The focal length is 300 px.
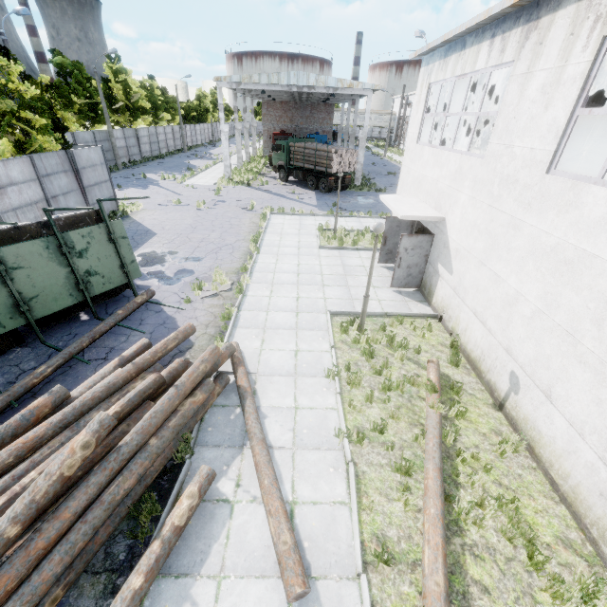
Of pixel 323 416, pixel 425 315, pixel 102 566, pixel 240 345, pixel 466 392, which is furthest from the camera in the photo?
pixel 425 315

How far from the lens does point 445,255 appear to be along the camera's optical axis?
1000 cm

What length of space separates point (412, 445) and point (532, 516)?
212 centimetres

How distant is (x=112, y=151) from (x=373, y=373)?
3807 centimetres

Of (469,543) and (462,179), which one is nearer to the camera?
(469,543)

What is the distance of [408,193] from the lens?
13594 millimetres

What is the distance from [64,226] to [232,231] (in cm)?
901

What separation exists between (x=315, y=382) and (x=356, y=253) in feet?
29.6

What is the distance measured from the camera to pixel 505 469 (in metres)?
5.89

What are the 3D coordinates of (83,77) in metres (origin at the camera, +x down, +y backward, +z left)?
(-24.15, -32.41, 23.44)

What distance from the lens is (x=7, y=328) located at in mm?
7809

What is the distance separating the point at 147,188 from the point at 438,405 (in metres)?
27.8

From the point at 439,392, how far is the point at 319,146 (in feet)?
78.2

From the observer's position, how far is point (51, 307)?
857cm

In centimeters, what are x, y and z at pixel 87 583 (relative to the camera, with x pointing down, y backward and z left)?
(391, -423, 301)

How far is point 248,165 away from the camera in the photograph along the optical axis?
37000 mm

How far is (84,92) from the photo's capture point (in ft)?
105

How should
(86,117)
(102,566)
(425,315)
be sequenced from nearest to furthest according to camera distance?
1. (102,566)
2. (425,315)
3. (86,117)

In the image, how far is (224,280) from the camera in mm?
11672

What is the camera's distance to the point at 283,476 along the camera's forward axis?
5.60 meters

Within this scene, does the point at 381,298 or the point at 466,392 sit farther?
the point at 381,298

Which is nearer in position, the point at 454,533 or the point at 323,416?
the point at 454,533

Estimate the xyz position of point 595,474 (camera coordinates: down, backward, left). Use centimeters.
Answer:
(273, -485, -466)
